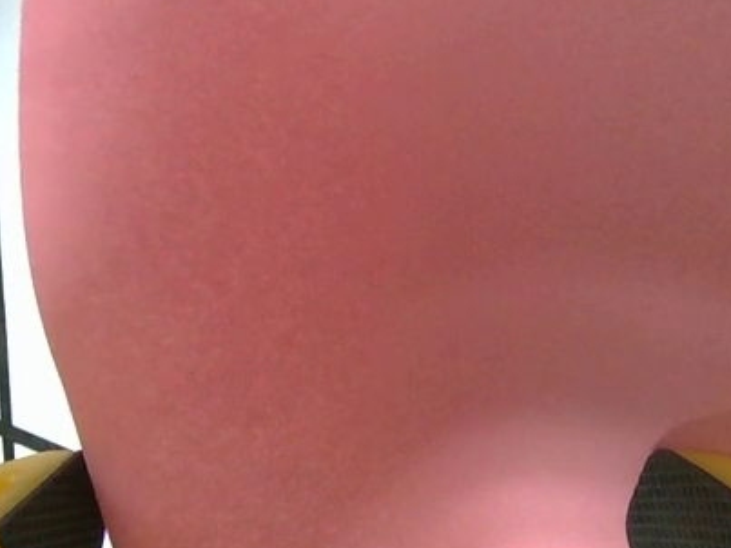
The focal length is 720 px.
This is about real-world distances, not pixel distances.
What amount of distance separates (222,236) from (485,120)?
4.6cm

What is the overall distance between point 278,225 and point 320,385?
0.025 metres

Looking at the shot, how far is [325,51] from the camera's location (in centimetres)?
9.6

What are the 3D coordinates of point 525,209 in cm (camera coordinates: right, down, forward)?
(2.0, -0.8, 8.8)

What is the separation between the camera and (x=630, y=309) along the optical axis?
8.6 cm

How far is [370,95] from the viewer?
0.094 m

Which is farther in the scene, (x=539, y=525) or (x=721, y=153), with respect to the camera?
(x=539, y=525)

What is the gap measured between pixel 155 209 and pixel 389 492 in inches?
2.25

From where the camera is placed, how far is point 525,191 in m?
0.088

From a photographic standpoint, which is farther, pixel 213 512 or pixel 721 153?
pixel 213 512

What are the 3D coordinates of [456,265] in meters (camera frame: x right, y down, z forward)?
(0.012, -0.001, 0.095)

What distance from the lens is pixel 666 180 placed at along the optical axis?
0.263ft

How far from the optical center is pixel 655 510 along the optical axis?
0.095 metres

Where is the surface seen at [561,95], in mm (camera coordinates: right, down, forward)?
(23, -21, 82)

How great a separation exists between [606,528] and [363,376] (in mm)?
38

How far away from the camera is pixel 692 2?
0.243 ft

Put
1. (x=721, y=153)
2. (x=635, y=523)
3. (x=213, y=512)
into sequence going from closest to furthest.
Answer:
(x=721, y=153), (x=635, y=523), (x=213, y=512)

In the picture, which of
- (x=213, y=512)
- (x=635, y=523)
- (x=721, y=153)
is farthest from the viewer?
(x=213, y=512)

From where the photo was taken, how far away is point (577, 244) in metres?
0.086

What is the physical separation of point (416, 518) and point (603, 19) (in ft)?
0.240

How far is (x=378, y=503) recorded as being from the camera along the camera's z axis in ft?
0.360
